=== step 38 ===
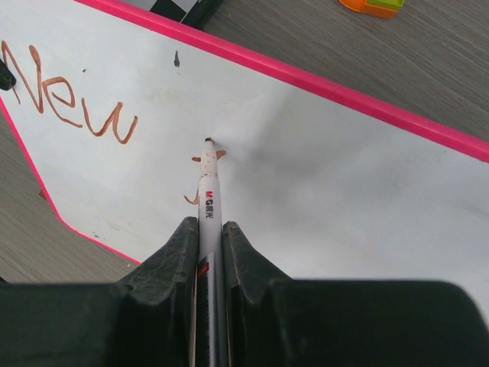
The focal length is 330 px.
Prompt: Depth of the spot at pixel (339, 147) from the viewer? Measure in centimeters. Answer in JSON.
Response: {"result_cm": 15.5}

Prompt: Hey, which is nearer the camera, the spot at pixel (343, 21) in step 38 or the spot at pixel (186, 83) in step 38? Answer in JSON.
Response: {"result": "spot at pixel (186, 83) in step 38"}

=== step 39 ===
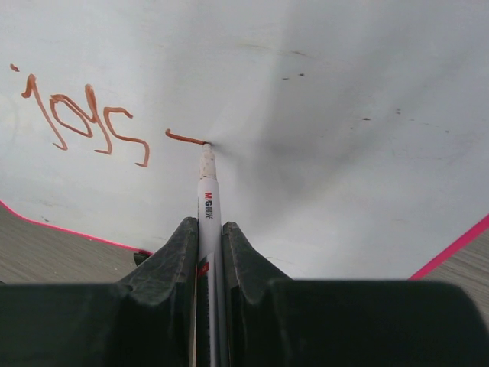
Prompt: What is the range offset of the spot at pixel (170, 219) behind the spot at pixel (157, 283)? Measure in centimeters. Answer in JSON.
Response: {"result_cm": 19.9}

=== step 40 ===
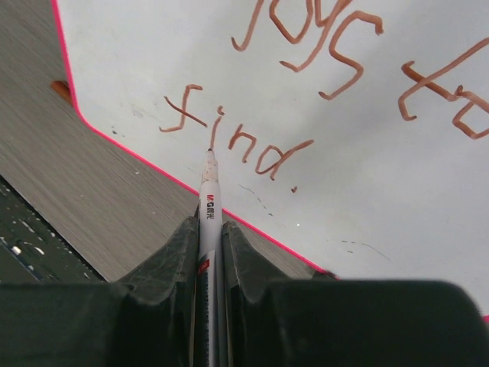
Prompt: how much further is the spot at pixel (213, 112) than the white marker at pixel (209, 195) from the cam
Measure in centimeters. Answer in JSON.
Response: {"result_cm": 10.4}

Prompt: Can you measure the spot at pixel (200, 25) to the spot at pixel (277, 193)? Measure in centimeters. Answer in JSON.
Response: {"result_cm": 14.4}

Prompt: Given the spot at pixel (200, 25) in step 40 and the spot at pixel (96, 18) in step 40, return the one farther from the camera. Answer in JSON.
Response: {"result": "spot at pixel (96, 18) in step 40"}

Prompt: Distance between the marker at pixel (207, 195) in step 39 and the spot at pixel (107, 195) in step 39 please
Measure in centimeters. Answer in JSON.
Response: {"result_cm": 16.2}

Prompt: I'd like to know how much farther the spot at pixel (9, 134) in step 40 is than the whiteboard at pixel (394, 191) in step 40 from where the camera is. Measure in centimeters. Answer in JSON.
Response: {"result_cm": 15.7}

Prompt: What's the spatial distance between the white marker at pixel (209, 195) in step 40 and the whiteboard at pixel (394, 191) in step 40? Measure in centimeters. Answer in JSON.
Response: {"result_cm": 14.1}

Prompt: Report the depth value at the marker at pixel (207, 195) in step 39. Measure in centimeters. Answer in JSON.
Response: {"result_cm": 14.2}

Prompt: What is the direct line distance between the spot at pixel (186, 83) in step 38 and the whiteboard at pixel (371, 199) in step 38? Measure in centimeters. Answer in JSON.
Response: {"result_cm": 10.8}

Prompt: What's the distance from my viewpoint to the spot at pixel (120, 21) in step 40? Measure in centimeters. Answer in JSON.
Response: {"result_cm": 23.2}

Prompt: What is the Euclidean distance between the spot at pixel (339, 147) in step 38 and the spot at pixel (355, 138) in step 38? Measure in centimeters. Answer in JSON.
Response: {"result_cm": 0.9}

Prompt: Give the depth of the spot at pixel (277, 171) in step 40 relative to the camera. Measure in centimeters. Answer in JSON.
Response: {"result_cm": 26.4}

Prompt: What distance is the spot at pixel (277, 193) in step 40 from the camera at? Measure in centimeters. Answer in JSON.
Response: {"result_cm": 28.4}

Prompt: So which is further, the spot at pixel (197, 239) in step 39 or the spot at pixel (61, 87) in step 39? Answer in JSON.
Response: {"result": "spot at pixel (61, 87) in step 39"}

